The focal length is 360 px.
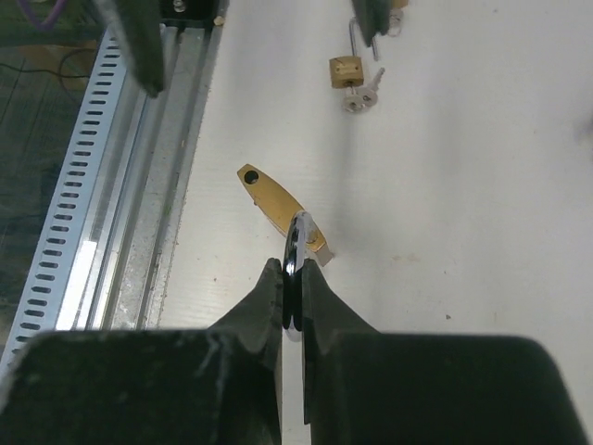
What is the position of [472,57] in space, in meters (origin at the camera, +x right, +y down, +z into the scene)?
(0.167, -0.161, 0.343)

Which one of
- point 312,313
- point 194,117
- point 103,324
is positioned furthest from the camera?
point 194,117

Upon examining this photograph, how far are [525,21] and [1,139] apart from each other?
2.729 ft

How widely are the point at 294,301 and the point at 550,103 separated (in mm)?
341

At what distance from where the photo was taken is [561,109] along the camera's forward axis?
1.063 feet

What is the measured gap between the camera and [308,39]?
36.0 cm

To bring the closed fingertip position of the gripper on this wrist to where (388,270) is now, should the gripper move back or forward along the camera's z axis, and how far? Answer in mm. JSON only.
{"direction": "forward", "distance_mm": 147}

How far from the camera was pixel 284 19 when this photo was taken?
1.208 ft

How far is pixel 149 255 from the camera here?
0.314 metres

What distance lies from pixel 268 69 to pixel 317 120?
75mm

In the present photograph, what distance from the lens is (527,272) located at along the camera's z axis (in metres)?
0.289

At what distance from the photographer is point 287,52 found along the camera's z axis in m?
0.357

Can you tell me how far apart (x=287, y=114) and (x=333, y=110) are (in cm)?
4.3

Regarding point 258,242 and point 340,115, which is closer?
point 258,242

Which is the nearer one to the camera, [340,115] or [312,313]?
[312,313]

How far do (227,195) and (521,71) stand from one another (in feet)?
0.978

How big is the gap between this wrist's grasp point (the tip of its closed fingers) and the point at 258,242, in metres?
0.163

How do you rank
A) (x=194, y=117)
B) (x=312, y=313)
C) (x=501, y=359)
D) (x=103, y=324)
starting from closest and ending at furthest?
(x=501, y=359), (x=312, y=313), (x=103, y=324), (x=194, y=117)

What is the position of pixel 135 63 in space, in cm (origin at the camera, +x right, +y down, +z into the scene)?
(-4.7, -4.6, 10.3)

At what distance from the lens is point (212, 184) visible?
1.065 ft

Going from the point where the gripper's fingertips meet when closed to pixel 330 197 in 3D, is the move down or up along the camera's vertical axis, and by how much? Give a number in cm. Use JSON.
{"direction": "up", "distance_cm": 4.1}

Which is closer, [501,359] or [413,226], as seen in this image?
[501,359]

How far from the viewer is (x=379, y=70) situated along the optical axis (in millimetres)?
344

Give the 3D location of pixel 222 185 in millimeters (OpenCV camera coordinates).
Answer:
(-67, -35, 324)

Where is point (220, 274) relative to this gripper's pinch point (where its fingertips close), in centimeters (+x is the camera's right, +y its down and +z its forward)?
(-6.4, 2.4, 15.4)

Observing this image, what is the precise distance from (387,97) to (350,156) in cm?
7.0

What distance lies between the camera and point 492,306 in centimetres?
28.4
